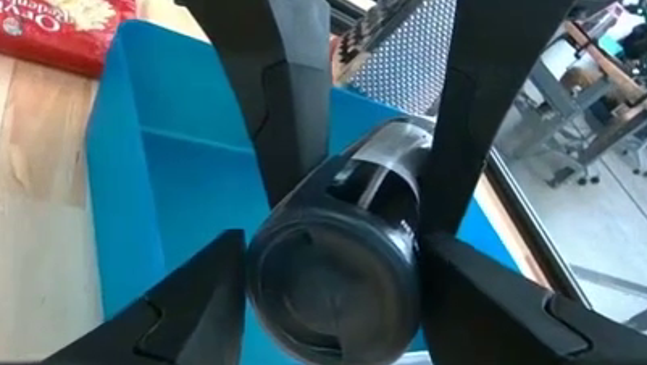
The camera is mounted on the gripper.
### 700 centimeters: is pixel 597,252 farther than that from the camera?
nope

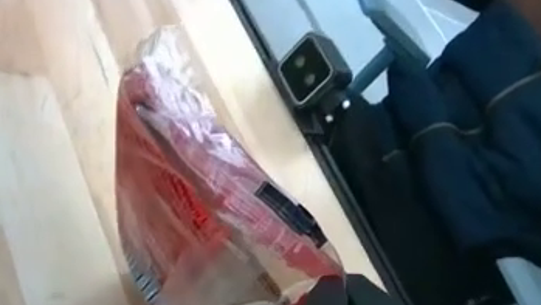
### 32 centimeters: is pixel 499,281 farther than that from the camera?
yep

